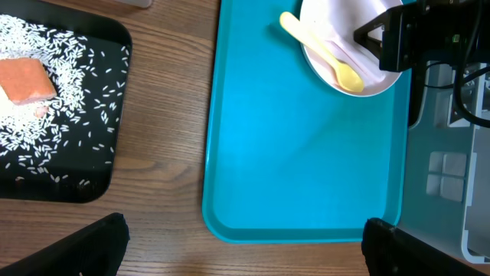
- Measure how far the black tray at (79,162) is from the gripper's fingertips.
- 25.6 cm
- The distance from the gripper fingertips to the yellow spoon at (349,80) is what?
- 31.6 cm
